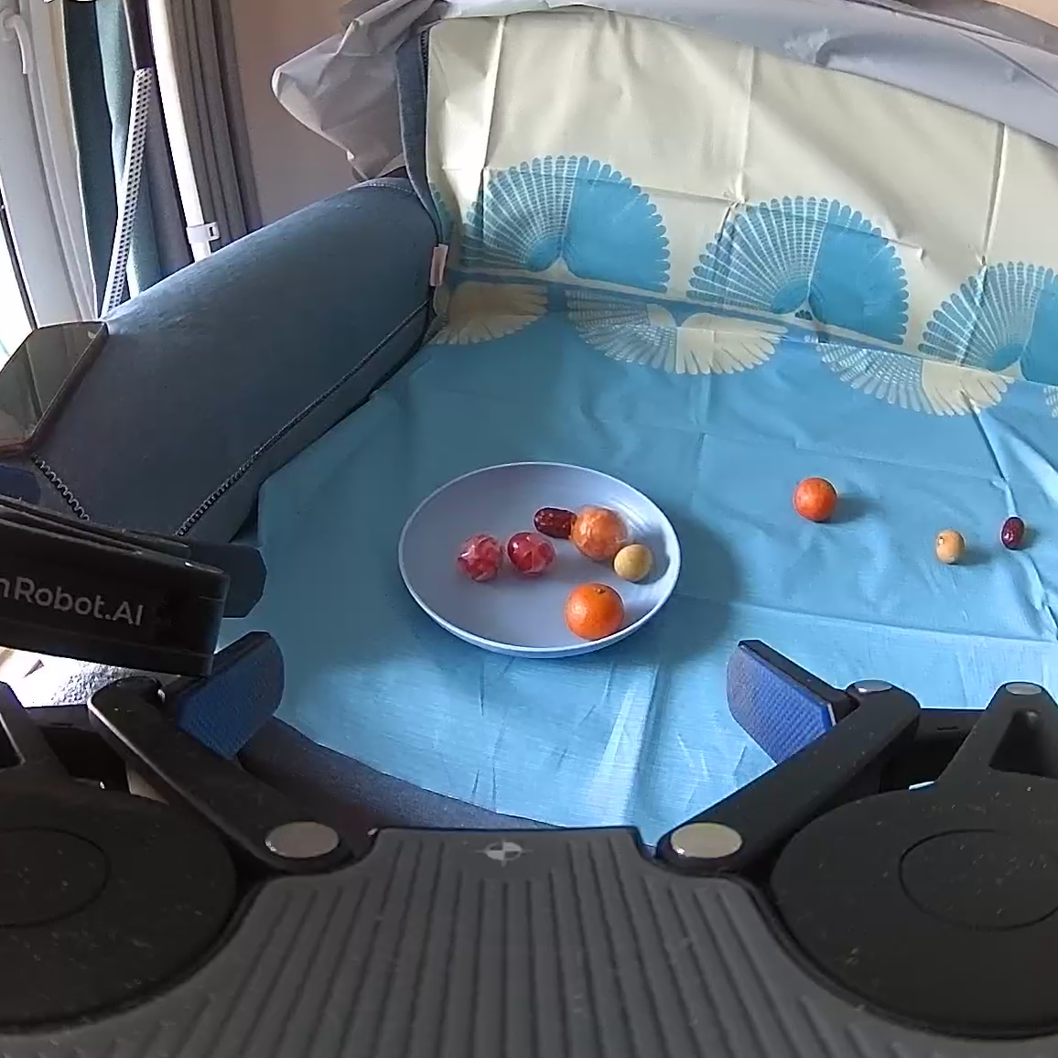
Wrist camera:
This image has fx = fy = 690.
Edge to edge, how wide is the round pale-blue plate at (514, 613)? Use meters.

0.196 m

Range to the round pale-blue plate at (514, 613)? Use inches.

17.8 in

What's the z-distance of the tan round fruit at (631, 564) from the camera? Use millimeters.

469 mm

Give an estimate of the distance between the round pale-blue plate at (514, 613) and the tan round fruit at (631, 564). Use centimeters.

8.8 cm

